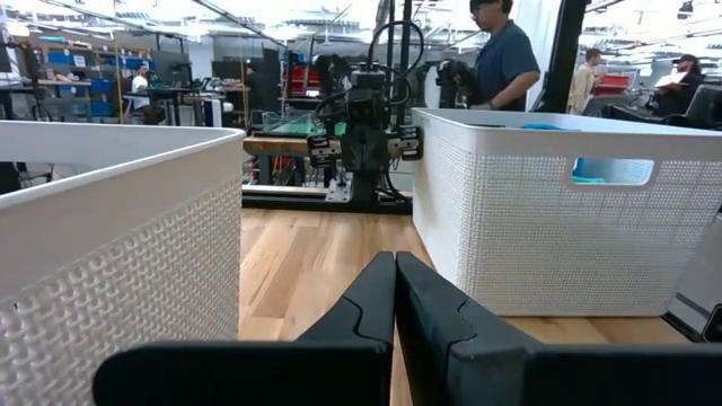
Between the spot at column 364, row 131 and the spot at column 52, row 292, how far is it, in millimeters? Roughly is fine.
approximately 493 mm
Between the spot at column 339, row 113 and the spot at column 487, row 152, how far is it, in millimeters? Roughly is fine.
approximately 324 mm
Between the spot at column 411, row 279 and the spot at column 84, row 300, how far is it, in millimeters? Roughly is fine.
approximately 116 mm
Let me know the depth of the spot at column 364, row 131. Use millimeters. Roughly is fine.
approximately 573 mm
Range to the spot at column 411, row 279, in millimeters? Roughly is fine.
approximately 85 mm
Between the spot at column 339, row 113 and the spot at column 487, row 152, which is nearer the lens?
the spot at column 487, row 152
